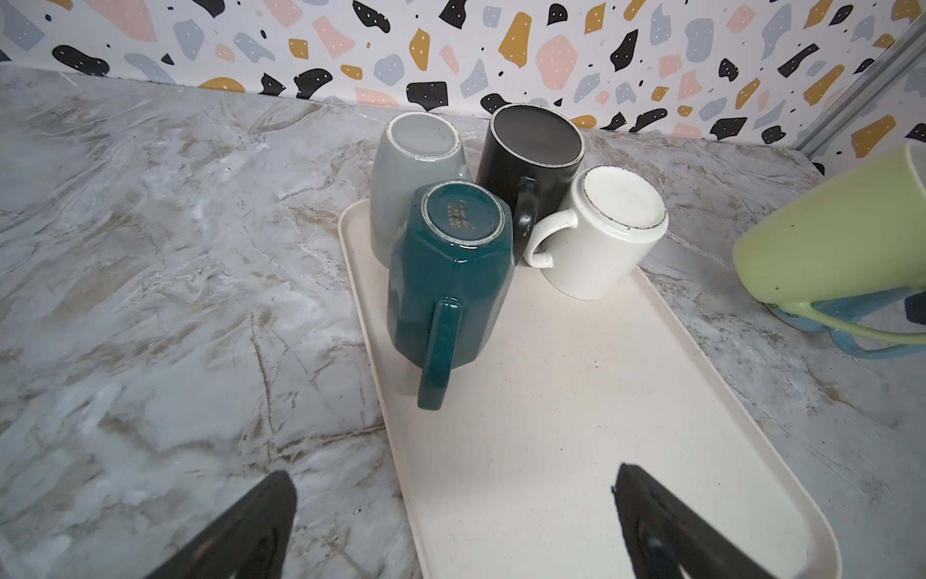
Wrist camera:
(1) If the gripper ignored the item closer to the image's top edge, which of the black mug located at (535, 145) or the handle located at (448, 310) would it pick?
Solution: The handle
(2) With view-space z negative in front of the camera, would the dark teal mug located at (451, 264) or the black mug located at (535, 145) have a z of greater magnitude? Answer the black mug located at (535, 145) or the dark teal mug located at (451, 264).
Solution: The black mug
